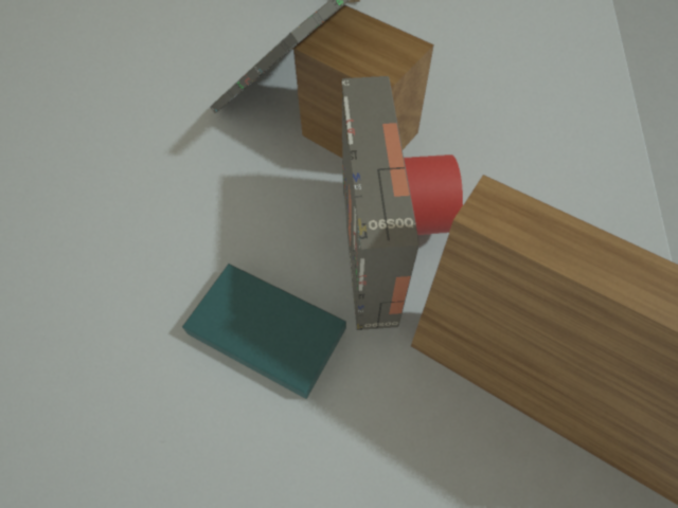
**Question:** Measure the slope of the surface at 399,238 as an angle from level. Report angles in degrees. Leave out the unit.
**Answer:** 0

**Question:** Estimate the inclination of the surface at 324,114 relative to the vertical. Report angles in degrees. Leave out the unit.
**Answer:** 0

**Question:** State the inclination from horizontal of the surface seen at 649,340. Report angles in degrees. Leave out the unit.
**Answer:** 90

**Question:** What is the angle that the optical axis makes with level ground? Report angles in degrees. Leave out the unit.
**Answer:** 60

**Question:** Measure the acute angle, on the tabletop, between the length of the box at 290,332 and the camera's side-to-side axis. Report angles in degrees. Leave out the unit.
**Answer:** 28

